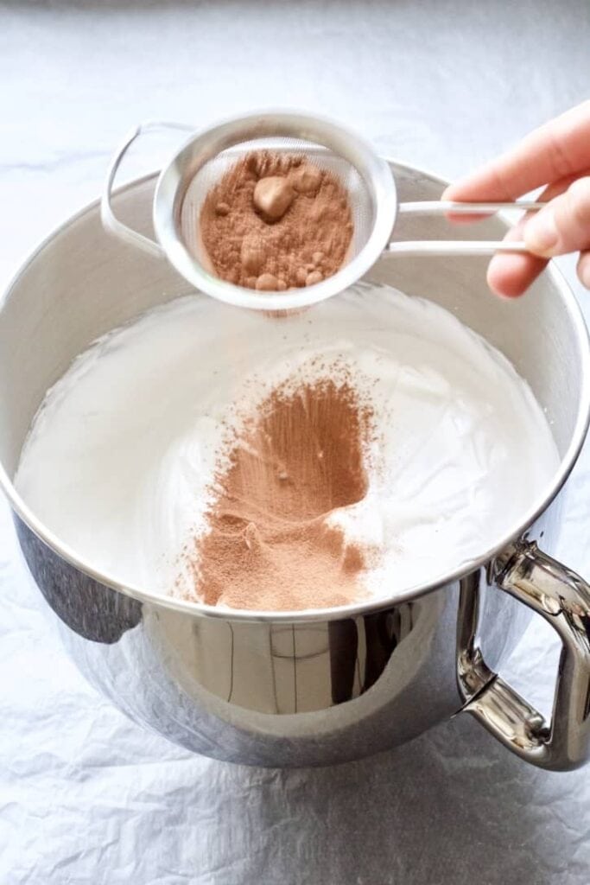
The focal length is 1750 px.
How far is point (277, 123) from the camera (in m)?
0.580
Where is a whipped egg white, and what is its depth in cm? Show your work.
Location: (223, 368)
Edge pixels: (28, 439), (546, 426)
Size in pixels = sqrt((546 - 28)^2 + (439 - 426)^2) = 518 px
Real size ≈ 18.5 cm
Distance from the camera = focal length * real size / size in pixels = 1750 * 18.5 / 518 = 62.5 cm
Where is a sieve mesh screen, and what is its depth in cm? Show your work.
Location: (275, 148)
Edge pixels: (182, 197), (366, 183)
Size in pixels = sqrt((366 - 182)^2 + (197 - 183)^2) = 185 px
Real size ≈ 6.1 cm
Distance from the camera = focal length * real size / size in pixels = 1750 * 6.1 / 185 = 57.7 cm
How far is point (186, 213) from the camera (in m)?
0.576
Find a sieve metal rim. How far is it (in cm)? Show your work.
Location: (267, 130)
Edge pixels: (152, 211), (396, 193)
Size in pixels = sqrt((396 - 152)^2 + (211 - 193)^2) = 245 px
Real size ≈ 8.0 cm
Distance from the camera = focal length * real size / size in pixels = 1750 * 8.0 / 245 = 57.1 cm
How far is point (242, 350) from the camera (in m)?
0.663
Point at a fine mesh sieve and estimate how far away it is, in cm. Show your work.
Location: (318, 150)
Edge pixels: (105, 189), (537, 207)
Size in pixels = sqrt((537 - 105)^2 + (207 - 189)^2) = 432 px
Real size ≈ 14.2 cm
Distance from the camera = focal length * real size / size in pixels = 1750 * 14.2 / 432 = 57.5 cm
